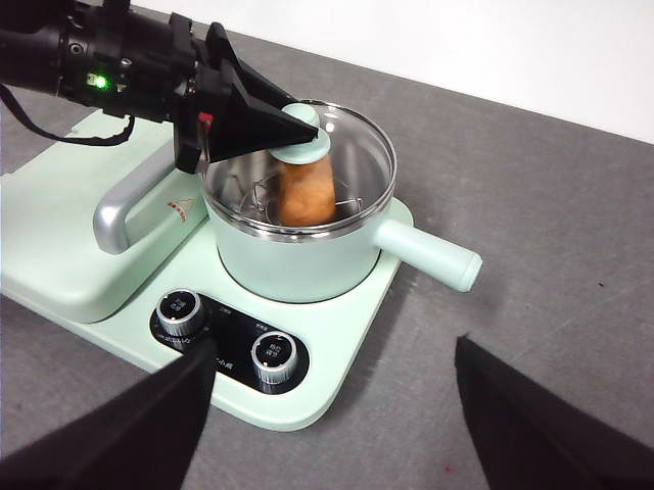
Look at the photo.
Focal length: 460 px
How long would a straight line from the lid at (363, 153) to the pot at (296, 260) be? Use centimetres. 12.0cm
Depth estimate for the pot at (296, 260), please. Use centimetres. 34.0cm
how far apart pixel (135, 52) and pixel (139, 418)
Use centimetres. 24.3cm
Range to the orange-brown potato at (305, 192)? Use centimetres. 36.1cm
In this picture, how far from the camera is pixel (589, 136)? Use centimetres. 65.2cm
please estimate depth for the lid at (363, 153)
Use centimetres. 39.8cm
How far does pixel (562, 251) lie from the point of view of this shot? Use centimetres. 51.1cm
